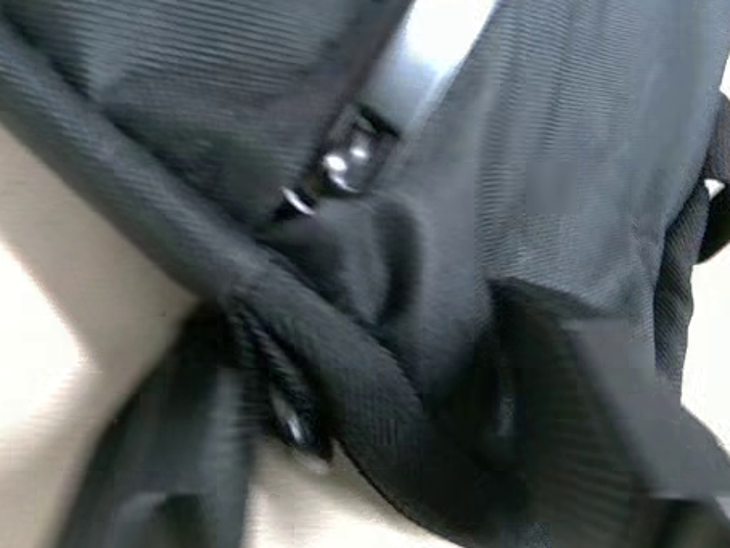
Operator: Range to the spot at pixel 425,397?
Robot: It's about 89 millimeters away.
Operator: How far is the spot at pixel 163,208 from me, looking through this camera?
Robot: That's 72 millimeters.
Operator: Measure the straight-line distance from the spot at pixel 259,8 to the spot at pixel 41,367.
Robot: roughly 55 millimeters
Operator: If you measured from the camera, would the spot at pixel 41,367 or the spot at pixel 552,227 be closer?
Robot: the spot at pixel 41,367
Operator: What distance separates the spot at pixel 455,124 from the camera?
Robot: I'd say 99 millimeters.
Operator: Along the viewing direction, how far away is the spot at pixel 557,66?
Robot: I'd estimate 120 millimeters.
